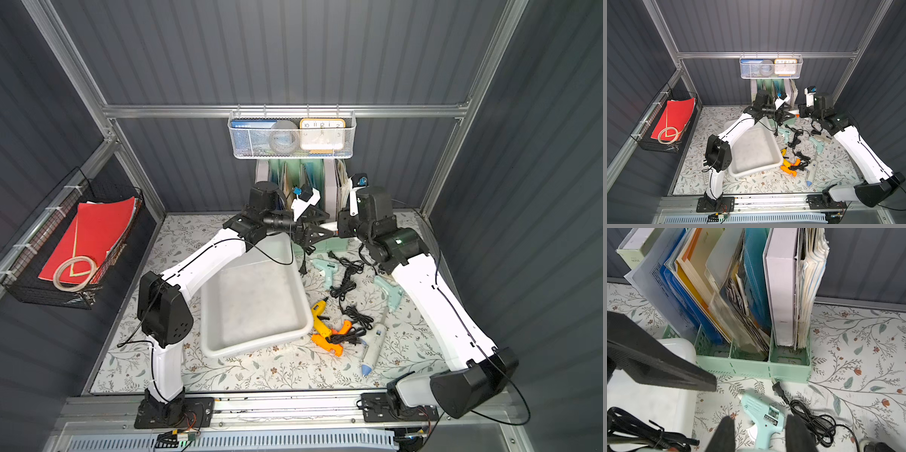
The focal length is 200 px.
Query: Depth estimate for the mint file holder @ 752,363, please. Measure in cm.
Result: 41.2 centimetres.
Query: What is the Euclidean distance between the mint file holder @ 752,363 and pixel 706,428, in cm?
Result: 16.3 centimetres.
Query: Depth estimate for pixel 864,439, please. Measure in cm.
Result: 40.3 centimetres.
Query: Given 26 centimetres, is pixel 905,365 nearer the camera than that?
Result: No.
Query: Check the photo: how much farther is pixel 708,301 than pixel 751,450, in cm?
Result: 30.9 centimetres.
Query: What's the camera depth reading for pixel 614,336, in cm?
Result: 14.5 centimetres.
Query: Distance, pixel 614,336 to pixel 864,439, in cm?
Result: 44.2 centimetres.
